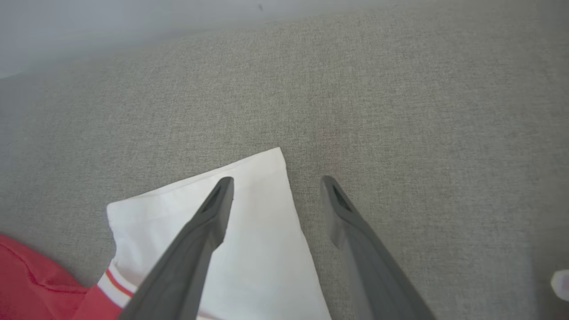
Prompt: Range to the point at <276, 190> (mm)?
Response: 148 mm

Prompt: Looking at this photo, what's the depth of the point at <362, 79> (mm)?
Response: 165 mm

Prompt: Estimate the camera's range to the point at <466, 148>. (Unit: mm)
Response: 138 mm

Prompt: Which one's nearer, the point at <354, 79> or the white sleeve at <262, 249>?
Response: the white sleeve at <262, 249>

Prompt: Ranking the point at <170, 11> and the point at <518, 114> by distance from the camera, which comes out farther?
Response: the point at <170, 11>

